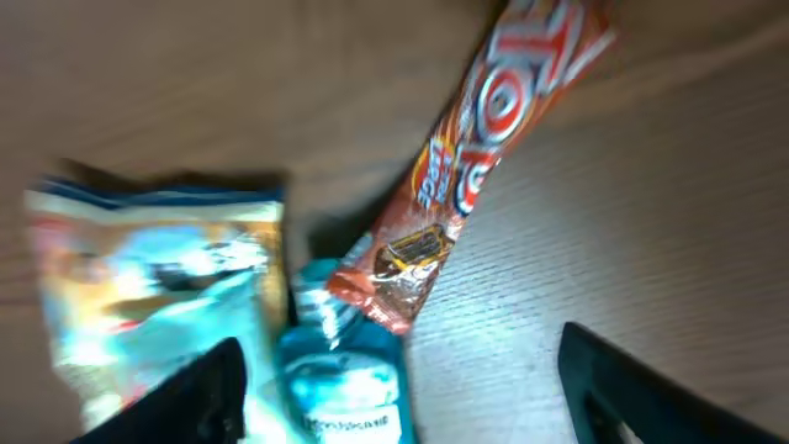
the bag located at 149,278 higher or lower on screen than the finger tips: Higher
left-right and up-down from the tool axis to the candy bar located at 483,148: Right by 4 cm, then up by 3 cm
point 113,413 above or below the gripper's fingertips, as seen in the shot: Below
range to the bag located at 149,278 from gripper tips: 15 cm
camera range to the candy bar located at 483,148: 18 cm
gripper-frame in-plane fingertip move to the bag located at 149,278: Left by 12 cm, then down by 4 cm
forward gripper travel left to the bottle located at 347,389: 8 cm
